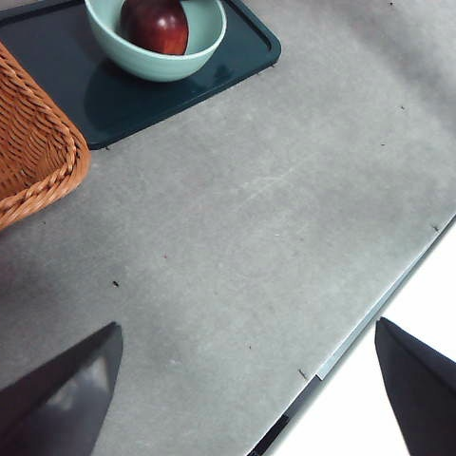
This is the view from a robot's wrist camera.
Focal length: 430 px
wrist cam up-down from the tool axis to the tray near <111, 104> ... 3.9 cm up
sideways and up-down end effector shift to the bowl near <206, 16> ... 4.2 cm left, then 11.5 cm up
lateral correction for the tray near <111, 104> ... left
the bowl near <206, 16> approach-axis distance ahead of gripper ... 34.8 cm
remaining stroke from the jaw tips to the tray near <111, 104> ... 29.6 cm
